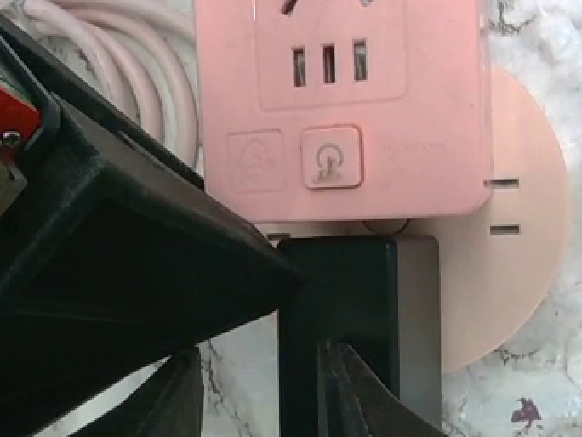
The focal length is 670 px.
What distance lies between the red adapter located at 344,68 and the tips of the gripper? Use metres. 0.065 m.
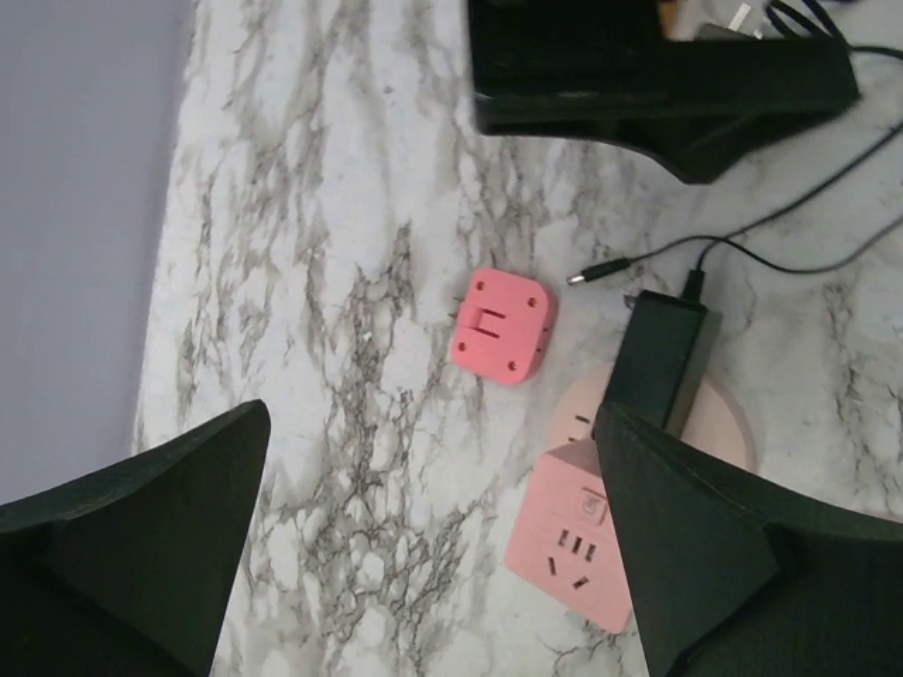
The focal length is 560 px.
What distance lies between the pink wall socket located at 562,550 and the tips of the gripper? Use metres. 0.126 m.
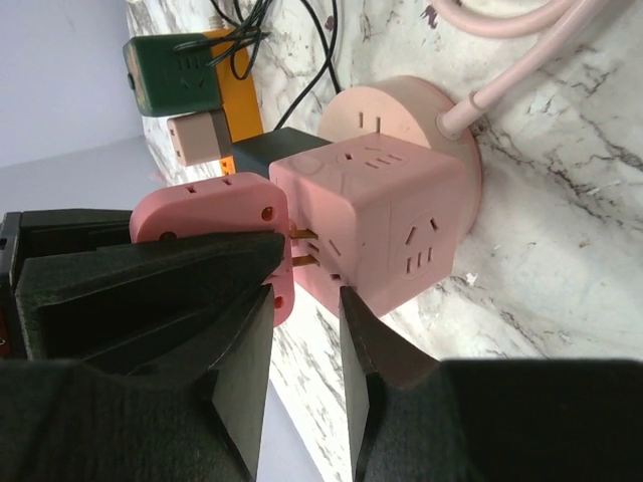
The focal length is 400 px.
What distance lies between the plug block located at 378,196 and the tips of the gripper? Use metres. 0.046 m.
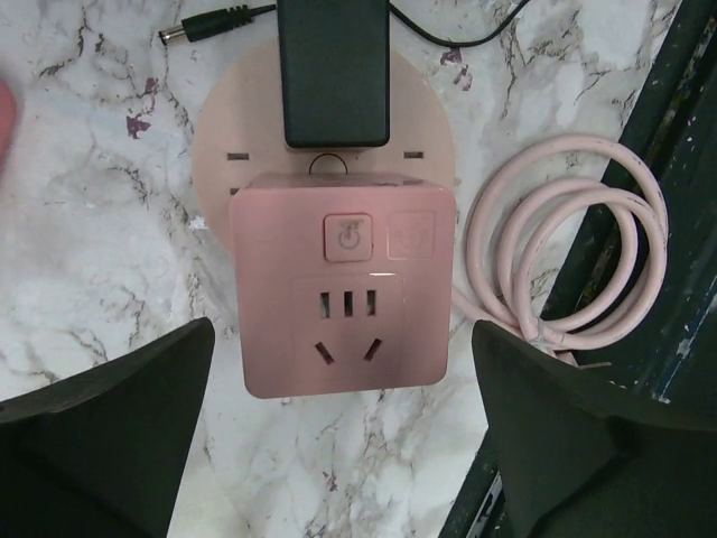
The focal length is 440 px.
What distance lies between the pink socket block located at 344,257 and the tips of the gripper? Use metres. 0.041 m.
